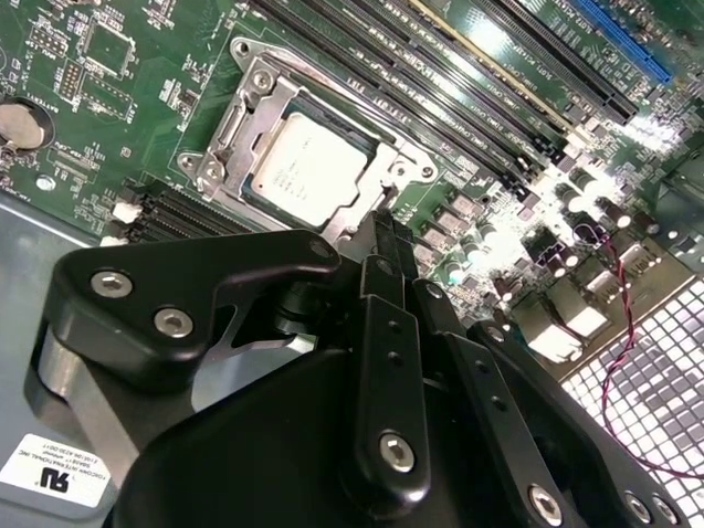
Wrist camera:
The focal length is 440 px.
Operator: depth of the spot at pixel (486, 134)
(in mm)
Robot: Roughly 190 mm.
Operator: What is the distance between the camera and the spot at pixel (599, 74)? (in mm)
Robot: Roughly 173 mm.
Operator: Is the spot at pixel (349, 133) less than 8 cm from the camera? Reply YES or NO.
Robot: NO.
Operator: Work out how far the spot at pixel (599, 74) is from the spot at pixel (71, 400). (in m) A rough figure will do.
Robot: Roughly 0.20 m.
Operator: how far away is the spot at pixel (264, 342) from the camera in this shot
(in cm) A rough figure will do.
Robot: Roughly 11 cm.
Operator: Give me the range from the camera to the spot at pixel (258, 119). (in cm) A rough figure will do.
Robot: Roughly 18 cm.
